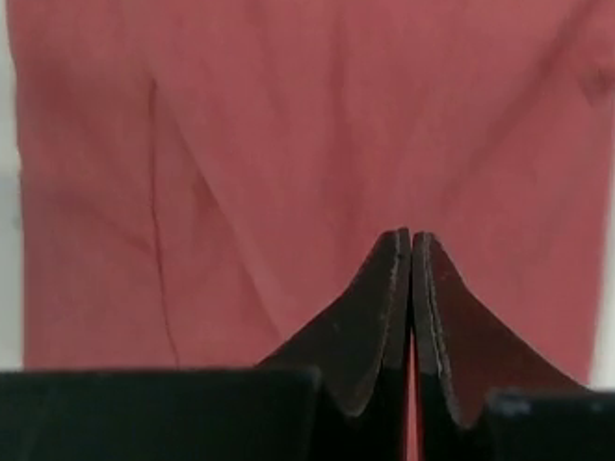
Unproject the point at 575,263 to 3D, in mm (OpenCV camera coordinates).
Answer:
(104, 13, 277)

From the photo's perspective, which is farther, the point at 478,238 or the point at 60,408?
the point at 478,238

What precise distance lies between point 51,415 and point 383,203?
25.4 centimetres

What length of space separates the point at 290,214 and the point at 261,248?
1.9 cm

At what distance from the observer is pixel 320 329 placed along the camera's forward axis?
95 mm

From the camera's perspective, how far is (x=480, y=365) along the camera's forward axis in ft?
0.26

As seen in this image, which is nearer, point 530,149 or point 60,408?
point 60,408

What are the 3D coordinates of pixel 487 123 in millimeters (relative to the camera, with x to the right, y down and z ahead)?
(69, -41, 272)

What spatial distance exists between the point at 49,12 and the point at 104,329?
5.45 inches

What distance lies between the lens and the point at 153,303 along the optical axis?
0.33m

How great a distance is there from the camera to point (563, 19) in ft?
0.83

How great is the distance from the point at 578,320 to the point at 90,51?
0.23 m

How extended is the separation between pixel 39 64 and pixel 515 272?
8.64 inches

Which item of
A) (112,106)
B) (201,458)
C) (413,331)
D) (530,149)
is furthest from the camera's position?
(112,106)

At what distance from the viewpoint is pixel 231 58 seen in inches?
11.87

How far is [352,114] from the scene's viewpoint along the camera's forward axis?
287 mm

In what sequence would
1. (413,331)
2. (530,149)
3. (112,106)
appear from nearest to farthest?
(413,331)
(530,149)
(112,106)

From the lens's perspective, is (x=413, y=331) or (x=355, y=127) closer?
(x=413, y=331)

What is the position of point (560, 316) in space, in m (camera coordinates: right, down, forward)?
(0.099, 0.034, 0.280)

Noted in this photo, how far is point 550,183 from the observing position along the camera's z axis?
0.28 meters

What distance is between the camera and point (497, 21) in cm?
26.4

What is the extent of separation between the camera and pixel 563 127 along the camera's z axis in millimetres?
269

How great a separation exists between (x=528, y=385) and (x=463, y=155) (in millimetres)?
253
